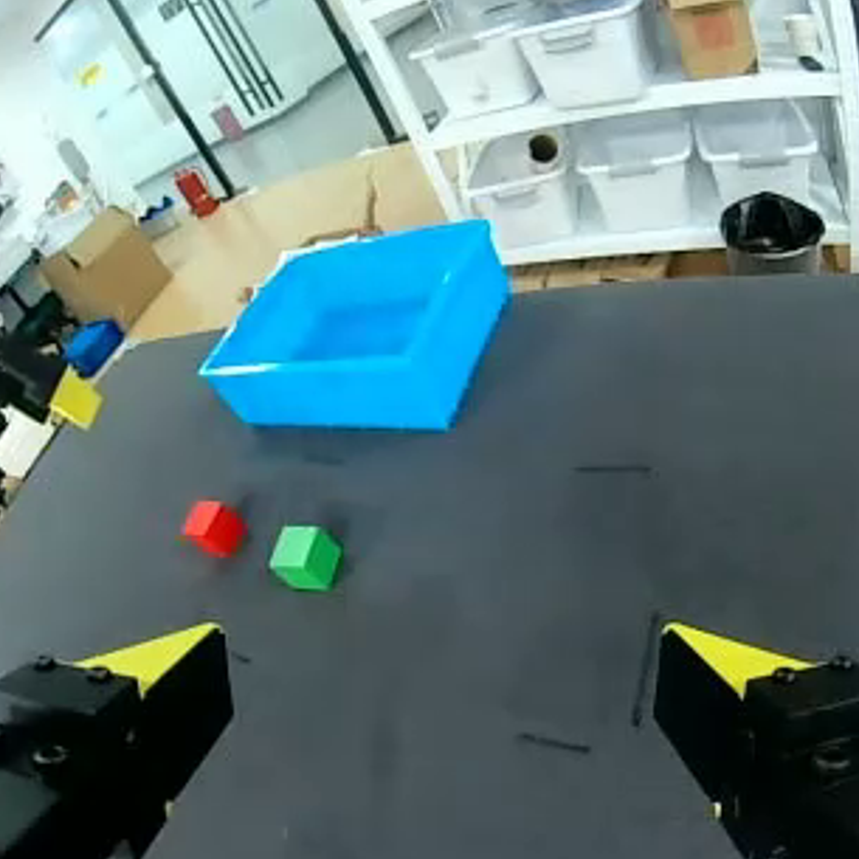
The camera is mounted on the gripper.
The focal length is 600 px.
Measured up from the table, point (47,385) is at 19.1 cm.
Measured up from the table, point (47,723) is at 23.0 cm.
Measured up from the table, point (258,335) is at 4.6 cm.
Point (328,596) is 0.0 cm above the table.
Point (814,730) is 19.0 cm above the table.
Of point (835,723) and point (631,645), point (631,645) is lower.
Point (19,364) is 21.1 cm above the table.
